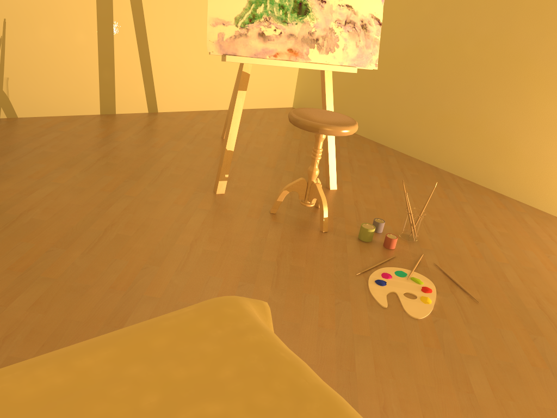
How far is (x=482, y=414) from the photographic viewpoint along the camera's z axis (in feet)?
4.87

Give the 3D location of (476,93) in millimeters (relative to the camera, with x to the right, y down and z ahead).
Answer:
(1424, -833, 3474)

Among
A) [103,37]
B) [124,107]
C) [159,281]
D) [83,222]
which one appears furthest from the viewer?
[124,107]

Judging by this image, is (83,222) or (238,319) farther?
(83,222)

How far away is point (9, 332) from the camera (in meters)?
1.50

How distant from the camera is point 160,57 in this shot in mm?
3848

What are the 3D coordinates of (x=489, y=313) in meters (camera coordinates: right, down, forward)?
(0.88, 0.43, 2.01)

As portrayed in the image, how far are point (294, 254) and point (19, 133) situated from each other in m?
2.06

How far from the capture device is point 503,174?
342 centimetres

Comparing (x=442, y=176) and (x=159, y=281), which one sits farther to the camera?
(x=442, y=176)

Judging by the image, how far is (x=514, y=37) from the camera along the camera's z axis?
3.21m

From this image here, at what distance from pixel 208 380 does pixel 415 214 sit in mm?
1887

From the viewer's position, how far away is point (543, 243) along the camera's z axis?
2.75 meters

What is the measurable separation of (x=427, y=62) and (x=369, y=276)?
7.43 ft

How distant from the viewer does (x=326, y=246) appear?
7.62 ft

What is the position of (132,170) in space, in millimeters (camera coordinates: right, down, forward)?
(-854, -228, 2822)

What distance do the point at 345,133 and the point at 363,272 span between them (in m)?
0.65

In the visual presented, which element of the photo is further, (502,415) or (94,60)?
(94,60)

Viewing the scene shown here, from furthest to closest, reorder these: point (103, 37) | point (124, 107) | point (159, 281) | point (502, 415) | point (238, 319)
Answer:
point (124, 107)
point (103, 37)
point (159, 281)
point (502, 415)
point (238, 319)

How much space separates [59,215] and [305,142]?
215 centimetres

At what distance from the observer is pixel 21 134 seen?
3.08 metres

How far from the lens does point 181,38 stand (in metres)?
3.89

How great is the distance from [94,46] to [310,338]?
283cm
